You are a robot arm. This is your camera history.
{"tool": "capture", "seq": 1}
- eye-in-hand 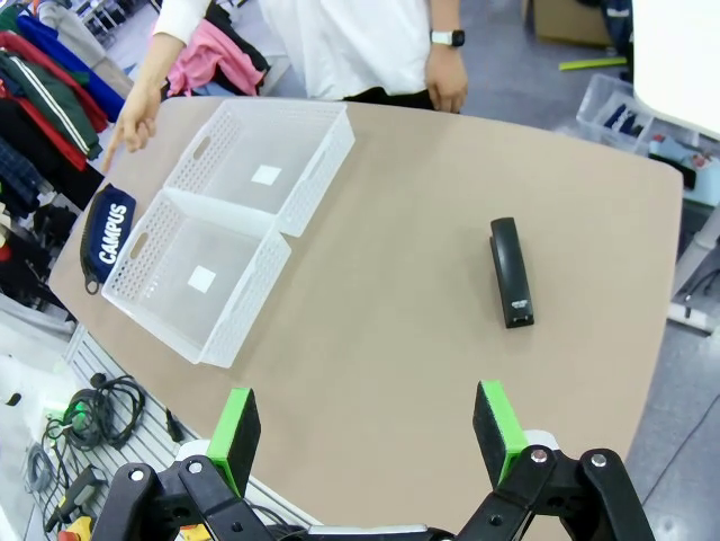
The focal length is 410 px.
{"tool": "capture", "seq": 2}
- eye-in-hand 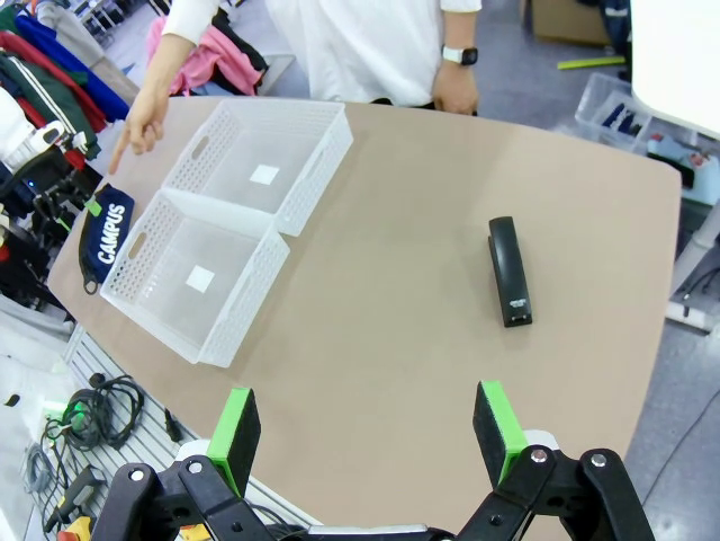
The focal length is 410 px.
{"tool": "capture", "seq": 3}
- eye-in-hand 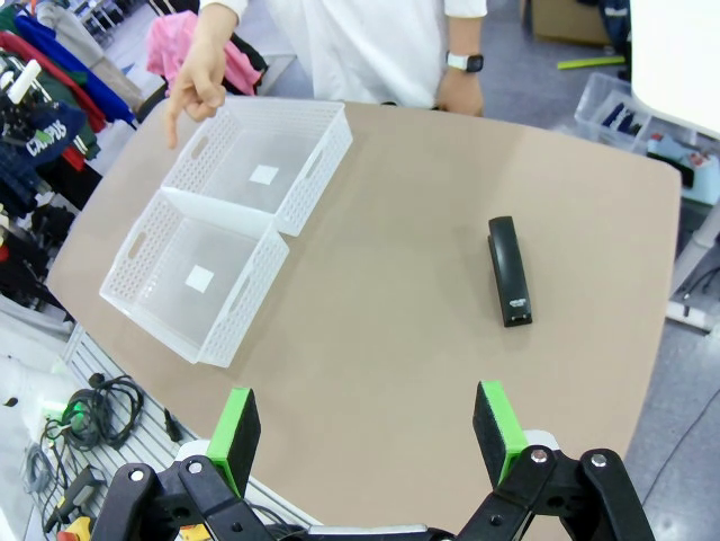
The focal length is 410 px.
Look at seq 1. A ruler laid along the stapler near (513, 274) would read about 12.2 centimeters.
